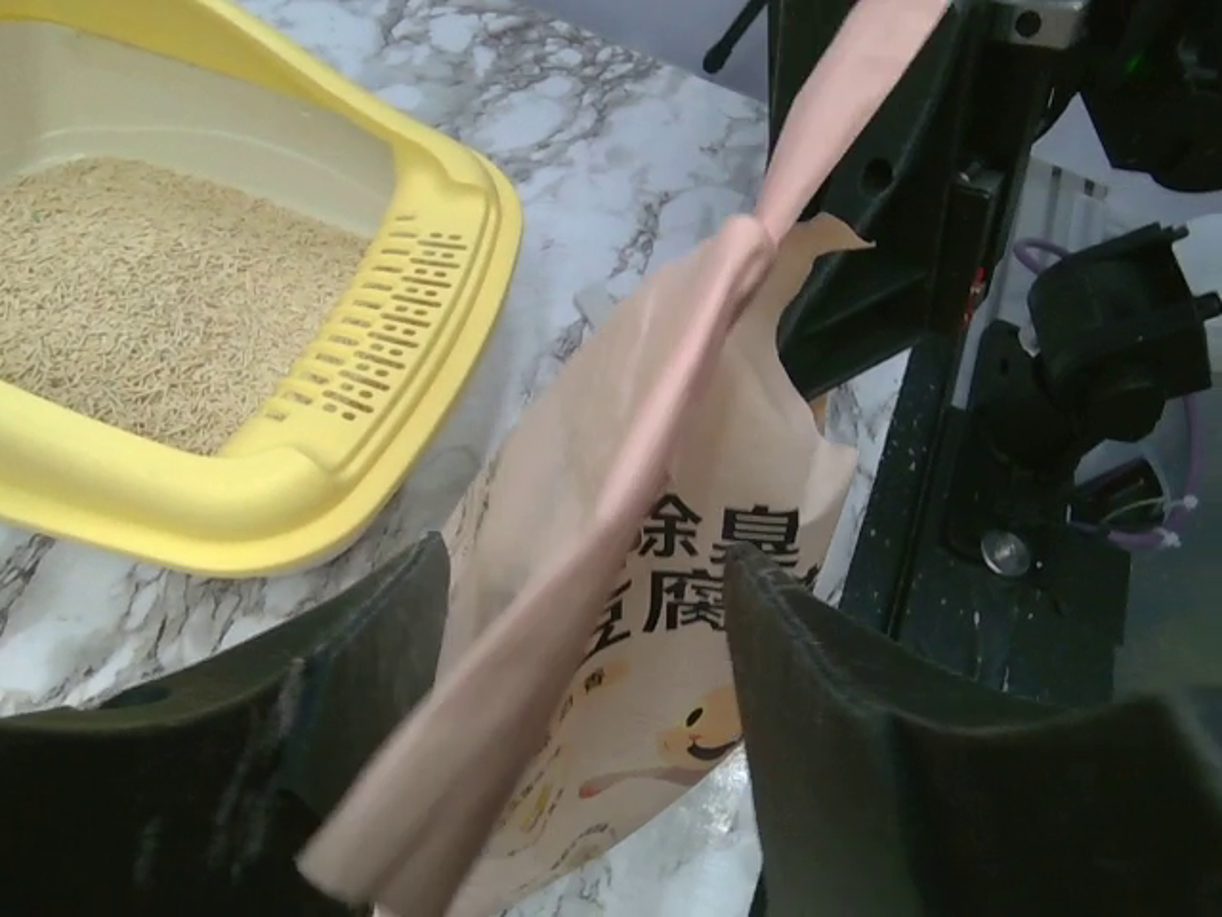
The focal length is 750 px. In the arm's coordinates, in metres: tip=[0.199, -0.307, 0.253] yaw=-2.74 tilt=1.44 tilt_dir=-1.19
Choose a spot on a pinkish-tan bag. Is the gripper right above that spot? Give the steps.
Pinkish-tan bag: at (718, 438)
Where the gripper would land: (532, 778)
Error right in the picture ≈ 0.024 m
Error up in the picture ≈ 0.018 m
Picture right, in the arm's axes = (cos(yaw), sin(yaw)) = (cos(-2.74), sin(-2.74)) = (-0.920, -0.391)
Picture up, in the arm's axes = (-sin(yaw), cos(yaw)) = (0.391, -0.920)
Move = error right × picture right + error up × picture up = 0.024 × (-0.920, -0.391) + 0.018 × (0.391, -0.920) = (-0.015, -0.026) m
Target = tip + move = (0.199, -0.307) + (-0.015, -0.026) = (0.184, -0.333) m
Length of the move = √((-0.015)² + (-0.026)²) = 0.030 m
Lined up (within 0.02 m)? 0.030 ≥ 0.02, so no
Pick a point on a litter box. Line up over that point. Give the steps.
Litter box: at (188, 86)
Where the gripper would land: (532, 778)
Error right in the picture ≈ -0.228 m
Error up in the picture ≈ 0.360 m
Picture right, in the arm's axes = (cos(yaw), sin(yaw)) = (cos(-2.74), sin(-2.74)) = (-0.920, -0.391)
Picture up, in the arm's axes = (-sin(yaw), cos(yaw)) = (0.391, -0.920)
Move = error right × picture right + error up × picture up = -0.228 × (-0.920, -0.391) + 0.360 × (0.391, -0.920) = (0.351, -0.242) m
Target = tip + move = (0.199, -0.307) + (0.351, -0.242) = (0.550, -0.549) m
Length of the move = √(0.351² + (-0.242)²) = 0.426 m
Lined up to begin with (within 0.02 m)? 0.426 ≥ 0.02, so no
